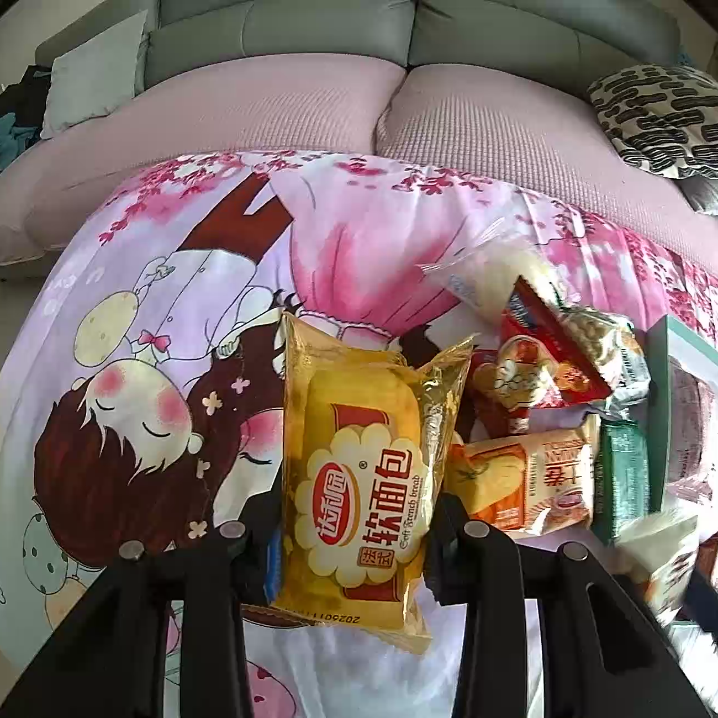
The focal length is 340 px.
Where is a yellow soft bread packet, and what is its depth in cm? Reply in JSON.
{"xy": [368, 422], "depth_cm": 8.6}
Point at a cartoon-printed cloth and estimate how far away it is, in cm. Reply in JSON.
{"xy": [137, 415], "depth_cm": 18.7}
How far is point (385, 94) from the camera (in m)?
0.439
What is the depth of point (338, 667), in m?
0.135
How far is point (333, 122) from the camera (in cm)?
35.7
